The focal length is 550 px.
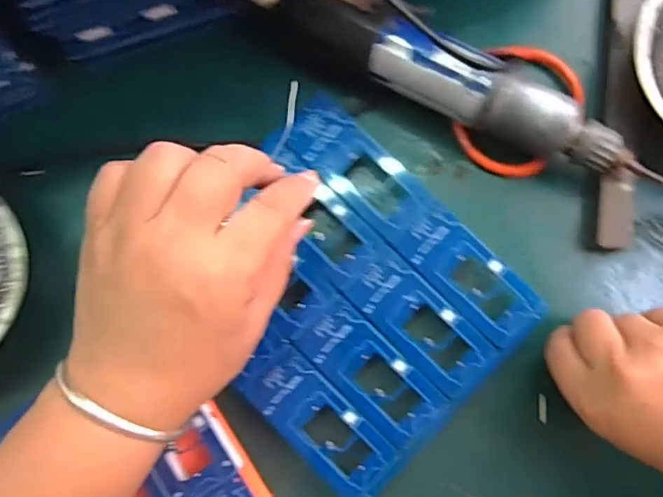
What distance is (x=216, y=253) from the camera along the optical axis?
0.214 m

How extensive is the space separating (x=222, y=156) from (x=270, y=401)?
6.09 inches

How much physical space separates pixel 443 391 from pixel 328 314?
8.1cm

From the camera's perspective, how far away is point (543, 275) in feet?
1.117

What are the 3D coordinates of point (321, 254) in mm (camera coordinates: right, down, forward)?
(-6, 4, 328)

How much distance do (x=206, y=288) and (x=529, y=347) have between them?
0.710 feet

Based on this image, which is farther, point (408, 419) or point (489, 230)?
point (489, 230)

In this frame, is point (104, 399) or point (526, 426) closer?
point (104, 399)

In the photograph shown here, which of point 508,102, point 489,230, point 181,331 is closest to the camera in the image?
point 181,331

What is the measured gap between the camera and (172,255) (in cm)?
21.4

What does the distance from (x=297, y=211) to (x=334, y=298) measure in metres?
0.094

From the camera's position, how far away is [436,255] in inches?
12.91

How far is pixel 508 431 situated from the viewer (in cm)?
32.3

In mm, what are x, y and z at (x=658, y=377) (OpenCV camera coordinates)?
(155, 61, 248)

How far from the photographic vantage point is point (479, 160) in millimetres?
347

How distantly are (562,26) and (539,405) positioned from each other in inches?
9.93

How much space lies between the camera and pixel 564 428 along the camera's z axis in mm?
314

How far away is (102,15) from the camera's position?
342mm

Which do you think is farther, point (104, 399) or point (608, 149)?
point (608, 149)

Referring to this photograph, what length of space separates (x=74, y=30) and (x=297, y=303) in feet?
0.677

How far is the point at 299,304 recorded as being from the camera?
326 millimetres

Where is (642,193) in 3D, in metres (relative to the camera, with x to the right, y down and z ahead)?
(0.198, -0.034, 0.341)

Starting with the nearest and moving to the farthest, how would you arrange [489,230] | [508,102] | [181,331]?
[181,331] → [508,102] → [489,230]
